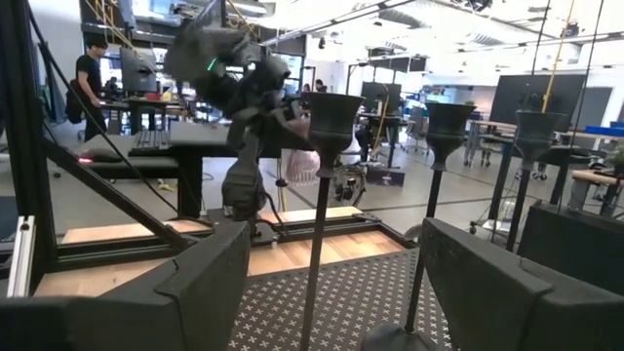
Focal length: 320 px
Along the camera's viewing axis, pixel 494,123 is 278.8 cm out.
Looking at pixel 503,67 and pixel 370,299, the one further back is pixel 503,67.
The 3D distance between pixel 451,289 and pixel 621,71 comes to 604.3 cm.
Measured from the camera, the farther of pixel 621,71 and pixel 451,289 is pixel 621,71.
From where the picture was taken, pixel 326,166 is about 18.4 cm away.
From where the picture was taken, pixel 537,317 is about 6.0 cm away.
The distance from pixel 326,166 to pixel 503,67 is 587.5 cm.
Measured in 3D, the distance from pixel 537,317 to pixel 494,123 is 320.4 cm.
